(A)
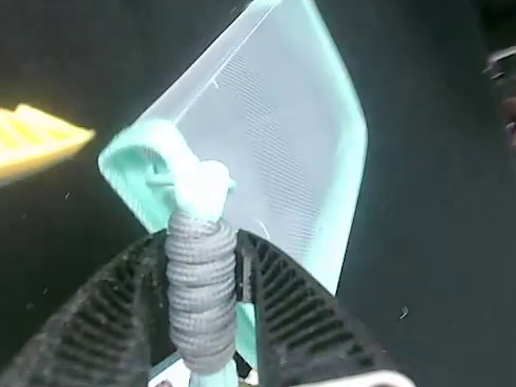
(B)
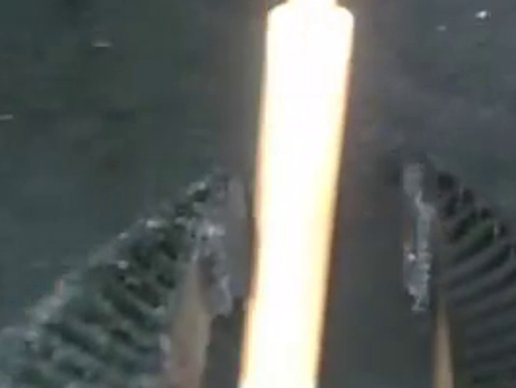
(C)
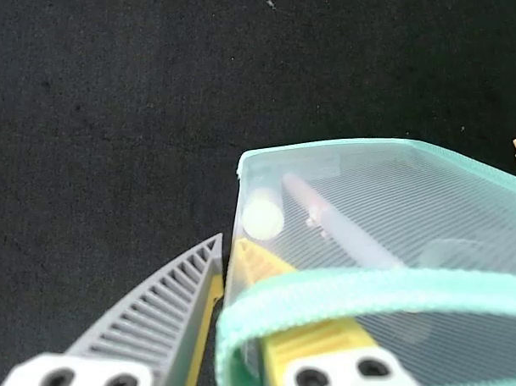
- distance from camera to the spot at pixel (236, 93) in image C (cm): 24.5
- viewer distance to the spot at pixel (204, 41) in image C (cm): 24.2
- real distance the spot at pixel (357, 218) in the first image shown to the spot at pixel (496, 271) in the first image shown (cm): 15.9
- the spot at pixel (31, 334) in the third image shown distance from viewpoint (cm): 25.8
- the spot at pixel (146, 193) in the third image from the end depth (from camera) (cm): 15.0
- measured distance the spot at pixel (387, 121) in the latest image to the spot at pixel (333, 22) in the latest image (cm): 7.1
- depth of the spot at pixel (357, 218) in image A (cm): 35.5
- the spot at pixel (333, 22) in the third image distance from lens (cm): 24.3
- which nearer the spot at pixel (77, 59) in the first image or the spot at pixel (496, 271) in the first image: spot at pixel (77, 59) in the first image
